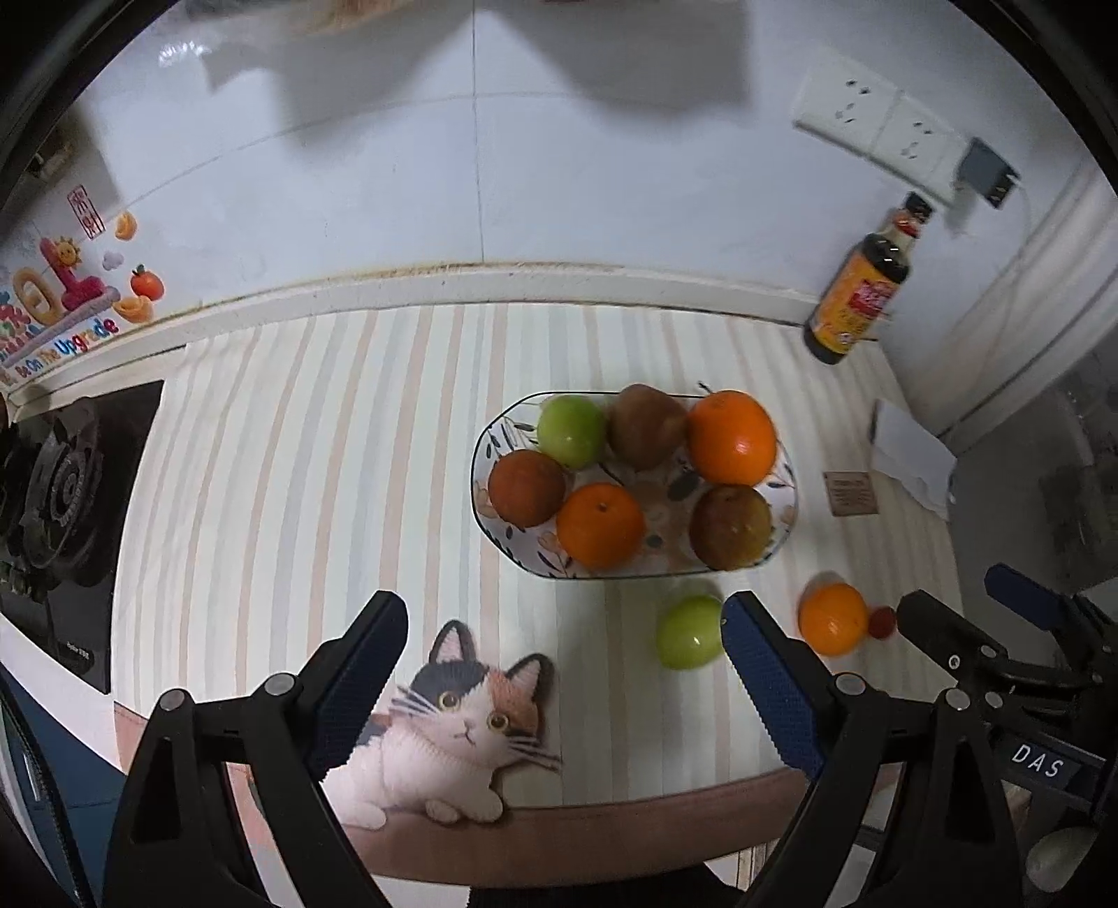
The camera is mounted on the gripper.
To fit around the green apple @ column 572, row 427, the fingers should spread 0.05 m.
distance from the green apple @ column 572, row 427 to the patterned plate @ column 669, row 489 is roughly 0.10 m
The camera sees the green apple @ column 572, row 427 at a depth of 0.31 m.
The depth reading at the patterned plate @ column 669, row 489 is 0.35 m.
